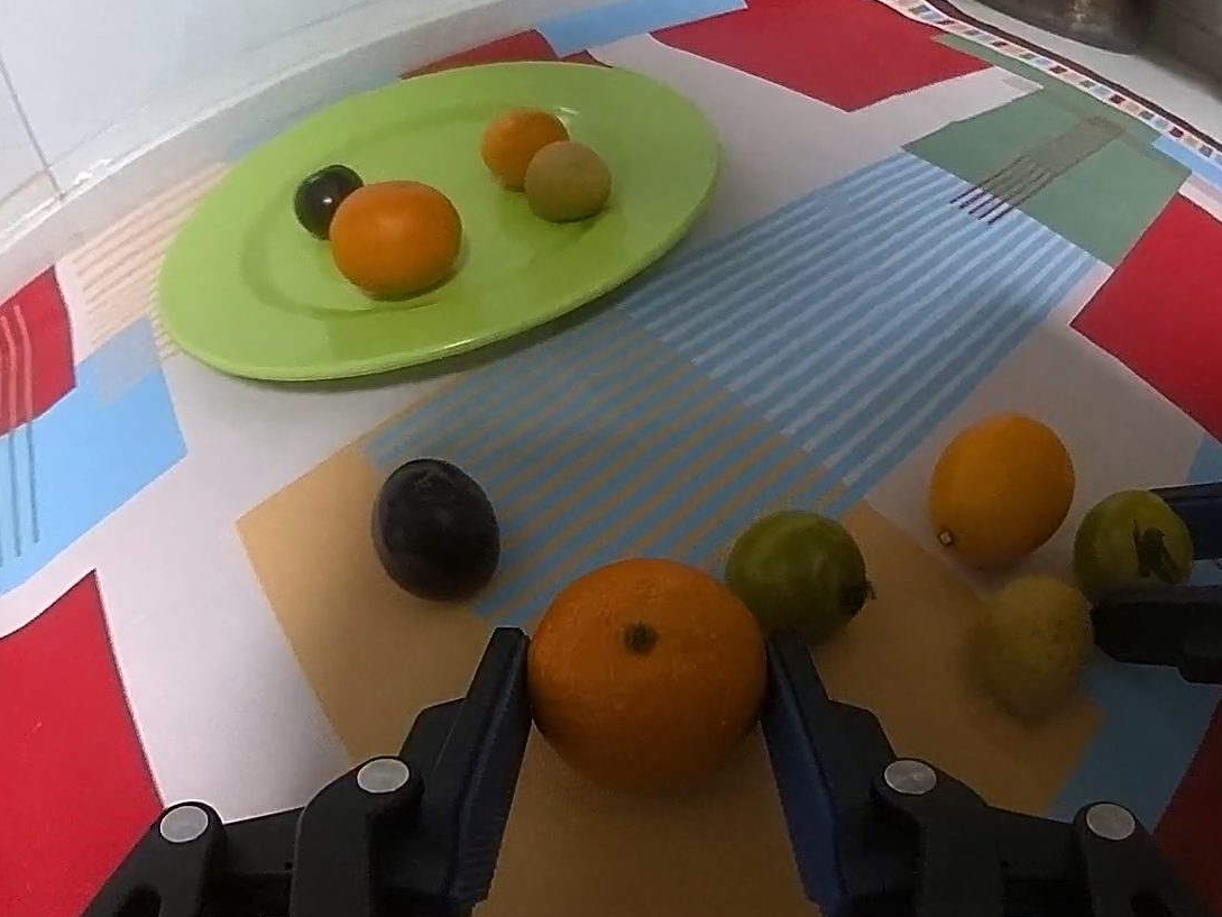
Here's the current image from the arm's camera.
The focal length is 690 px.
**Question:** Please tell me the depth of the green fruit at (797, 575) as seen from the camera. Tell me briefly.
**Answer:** Roughly 12 cm from the viewpoint.

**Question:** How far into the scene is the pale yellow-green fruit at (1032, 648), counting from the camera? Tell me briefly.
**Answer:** Roughly 11 cm.

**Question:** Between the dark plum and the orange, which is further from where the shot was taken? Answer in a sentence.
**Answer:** The dark plum lies farther out.

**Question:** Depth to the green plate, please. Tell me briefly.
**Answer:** Roughly 20 cm.

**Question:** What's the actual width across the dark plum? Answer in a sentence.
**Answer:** I'd estimate 3 cm.

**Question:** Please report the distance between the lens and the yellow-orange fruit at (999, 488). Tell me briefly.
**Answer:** Depth: 13 cm.

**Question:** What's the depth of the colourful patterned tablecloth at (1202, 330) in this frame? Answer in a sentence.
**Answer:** I'd say 20 cm.

